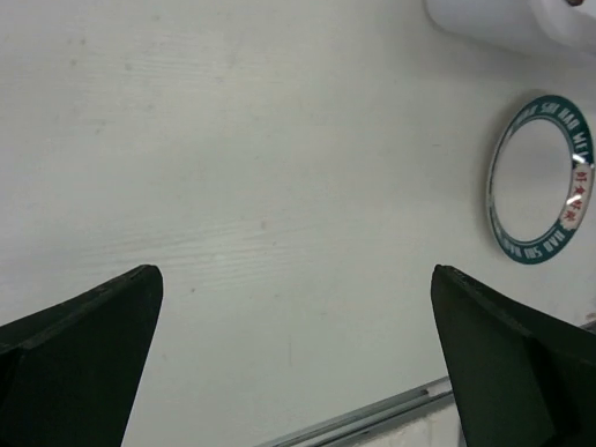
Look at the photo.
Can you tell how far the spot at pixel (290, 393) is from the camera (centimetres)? 42.5cm
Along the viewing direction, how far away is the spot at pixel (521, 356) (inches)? 3.3in
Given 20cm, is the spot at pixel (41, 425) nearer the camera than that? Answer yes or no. yes
